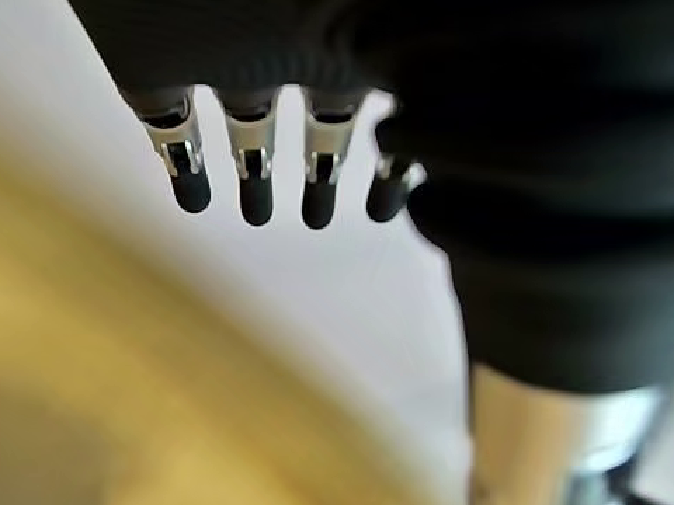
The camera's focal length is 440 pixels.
Query: What's the spatial distance between point 575,174 and point 642,278 (mm)? A rough figure will do.
Result: About 21 millimetres, straight-line.
Query: What's the spatial distance between point 333,399 and point 195,16 (mm)? A rough figure will do.
Result: About 220 millimetres, straight-line.
Query: What's the spatial distance between point 215,42 and point 396,480 (mm)? A rough figure will do.
Result: About 206 millimetres, straight-line.
Query: Camera-to-point 167,237 range (mm)? A rough figure will do.
Result: It's roughly 225 millimetres from the lens.
